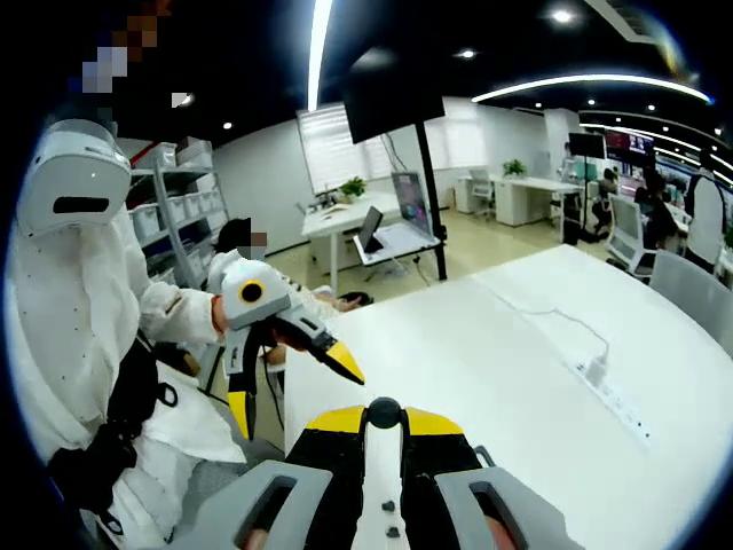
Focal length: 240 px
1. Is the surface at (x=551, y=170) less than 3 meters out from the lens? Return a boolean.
false
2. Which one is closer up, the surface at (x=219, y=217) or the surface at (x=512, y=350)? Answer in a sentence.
It looks like the surface at (x=512, y=350) is nearer.
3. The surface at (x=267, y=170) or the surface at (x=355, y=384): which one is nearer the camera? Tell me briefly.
The surface at (x=355, y=384).
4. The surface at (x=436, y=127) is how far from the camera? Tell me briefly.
About 3.86 meters.
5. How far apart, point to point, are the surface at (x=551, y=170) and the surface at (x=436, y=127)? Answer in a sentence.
It's about 2.96 meters.
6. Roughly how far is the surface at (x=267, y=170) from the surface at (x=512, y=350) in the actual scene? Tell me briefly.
Estimated: 4.34 meters.
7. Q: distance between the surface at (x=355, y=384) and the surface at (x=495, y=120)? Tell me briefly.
Looks like 5.81 meters.
